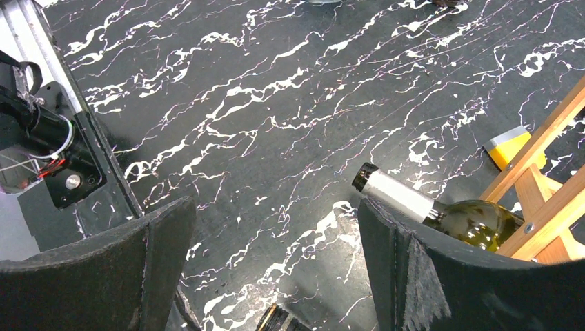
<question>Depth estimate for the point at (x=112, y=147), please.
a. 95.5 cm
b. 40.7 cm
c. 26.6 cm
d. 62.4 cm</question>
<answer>b.</answer>
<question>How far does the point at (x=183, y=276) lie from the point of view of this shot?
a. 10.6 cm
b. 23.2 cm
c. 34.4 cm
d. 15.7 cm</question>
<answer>c.</answer>
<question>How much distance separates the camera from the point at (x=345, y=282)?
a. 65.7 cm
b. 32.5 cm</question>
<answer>b.</answer>
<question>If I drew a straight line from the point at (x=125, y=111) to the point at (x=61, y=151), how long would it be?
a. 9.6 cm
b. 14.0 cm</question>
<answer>a.</answer>
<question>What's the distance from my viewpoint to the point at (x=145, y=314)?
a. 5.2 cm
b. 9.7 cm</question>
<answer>b.</answer>
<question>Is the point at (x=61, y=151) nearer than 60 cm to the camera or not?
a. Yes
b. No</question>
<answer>a.</answer>
